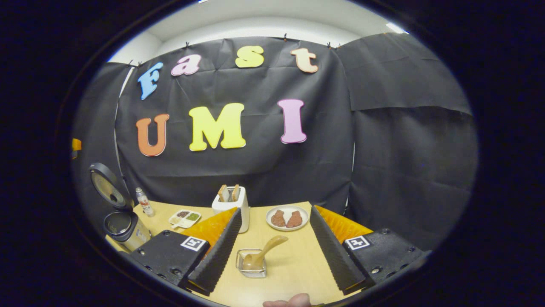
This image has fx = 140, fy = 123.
- How far is the spot at pixel (x=256, y=175) from me, looking through this camera? Round it.
- about 34 inches
- Nearer to camera: the spot at pixel (x=311, y=183), or the tan wooden spoon @ (x=258, y=258)?
- the tan wooden spoon @ (x=258, y=258)
- Depth comparison between the spot at pixel (x=210, y=199) and the spot at pixel (x=309, y=226): which is farther?
- the spot at pixel (x=210, y=199)
